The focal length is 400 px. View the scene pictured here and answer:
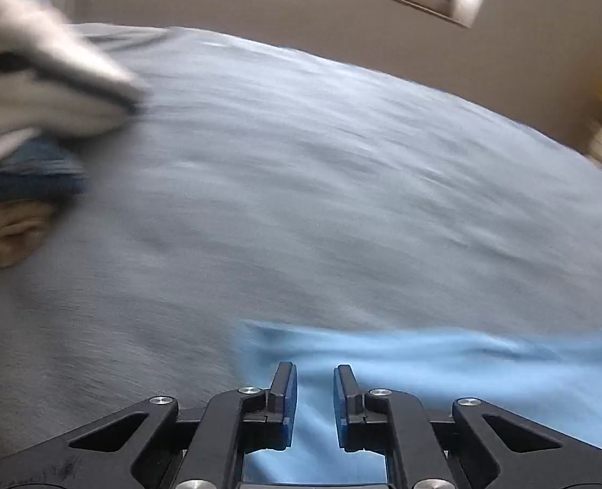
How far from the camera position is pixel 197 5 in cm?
119.9

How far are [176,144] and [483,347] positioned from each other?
1.093 feet

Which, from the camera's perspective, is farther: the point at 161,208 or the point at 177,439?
the point at 161,208

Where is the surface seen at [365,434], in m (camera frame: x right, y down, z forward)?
(0.016, 0.048, 0.094)

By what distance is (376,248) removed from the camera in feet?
1.111

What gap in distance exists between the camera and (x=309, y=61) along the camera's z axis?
0.703 meters

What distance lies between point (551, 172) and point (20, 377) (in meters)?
0.815

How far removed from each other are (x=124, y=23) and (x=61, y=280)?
53.15 inches

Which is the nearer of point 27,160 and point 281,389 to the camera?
point 281,389

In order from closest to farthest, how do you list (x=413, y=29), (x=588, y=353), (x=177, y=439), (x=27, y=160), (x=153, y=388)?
(x=177, y=439), (x=153, y=388), (x=27, y=160), (x=588, y=353), (x=413, y=29)

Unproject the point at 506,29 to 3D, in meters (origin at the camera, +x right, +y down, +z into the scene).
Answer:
(0.758, -0.838, 1.236)

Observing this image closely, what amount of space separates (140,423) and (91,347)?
0.152 meters

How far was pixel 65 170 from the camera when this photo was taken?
10.97 inches

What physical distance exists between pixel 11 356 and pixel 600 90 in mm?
2011

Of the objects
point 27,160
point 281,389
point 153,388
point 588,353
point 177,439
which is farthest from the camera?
point 588,353

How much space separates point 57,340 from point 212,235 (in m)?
0.139

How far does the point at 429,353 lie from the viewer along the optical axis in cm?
25.1

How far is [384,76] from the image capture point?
0.761 m

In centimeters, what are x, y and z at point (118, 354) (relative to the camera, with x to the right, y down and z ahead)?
(-10.6, 6.1, 21.0)

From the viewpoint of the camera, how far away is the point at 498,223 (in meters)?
0.438

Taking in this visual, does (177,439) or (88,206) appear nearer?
(177,439)

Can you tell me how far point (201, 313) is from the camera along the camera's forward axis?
0.807 ft

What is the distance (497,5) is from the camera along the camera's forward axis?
1.180 metres
